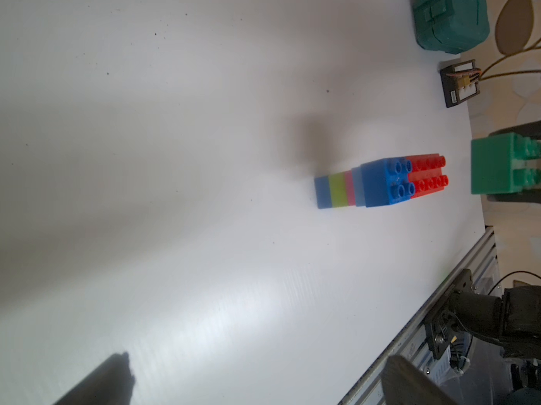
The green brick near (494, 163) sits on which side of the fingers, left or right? right
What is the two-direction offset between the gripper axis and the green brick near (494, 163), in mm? 145 right, 46 up
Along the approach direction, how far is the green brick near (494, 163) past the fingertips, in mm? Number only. 94
